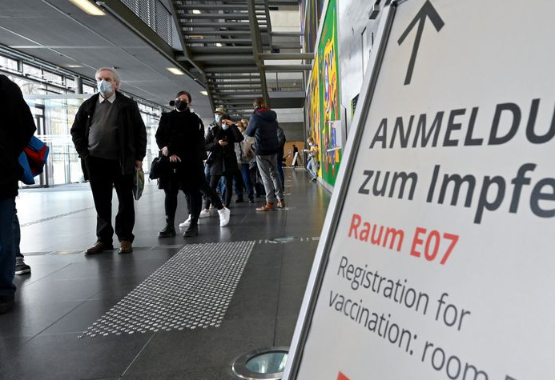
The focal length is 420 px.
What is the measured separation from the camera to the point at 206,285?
2671mm

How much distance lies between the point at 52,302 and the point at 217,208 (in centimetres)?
264

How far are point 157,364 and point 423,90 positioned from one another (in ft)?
4.74

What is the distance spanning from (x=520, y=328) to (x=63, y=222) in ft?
20.1

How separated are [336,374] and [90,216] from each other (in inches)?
248

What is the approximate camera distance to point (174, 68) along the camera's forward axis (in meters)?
11.1

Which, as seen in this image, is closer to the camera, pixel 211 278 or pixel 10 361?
pixel 10 361

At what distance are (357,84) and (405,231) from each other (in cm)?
345

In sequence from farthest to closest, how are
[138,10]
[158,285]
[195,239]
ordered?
[138,10] > [195,239] > [158,285]

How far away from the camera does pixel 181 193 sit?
981 cm

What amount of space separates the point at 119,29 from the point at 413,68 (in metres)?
8.40

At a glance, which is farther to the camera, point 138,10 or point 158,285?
point 138,10

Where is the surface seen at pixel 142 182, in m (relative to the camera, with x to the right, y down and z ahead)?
(-1.20, -0.07, 3.86)

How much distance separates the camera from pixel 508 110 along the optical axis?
61cm

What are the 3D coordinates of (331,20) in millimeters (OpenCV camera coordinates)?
(860, -2661, 6512)

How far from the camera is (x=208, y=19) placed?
872 centimetres

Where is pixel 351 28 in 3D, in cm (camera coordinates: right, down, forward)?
(78, -171, 437)

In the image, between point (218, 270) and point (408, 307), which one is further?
point (218, 270)

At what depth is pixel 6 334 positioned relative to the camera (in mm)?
2077

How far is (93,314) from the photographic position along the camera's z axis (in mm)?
2285

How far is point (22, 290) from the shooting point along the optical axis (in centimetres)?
281

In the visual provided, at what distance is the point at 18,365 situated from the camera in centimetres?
175

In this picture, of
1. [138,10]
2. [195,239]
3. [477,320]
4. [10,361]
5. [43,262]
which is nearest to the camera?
[477,320]
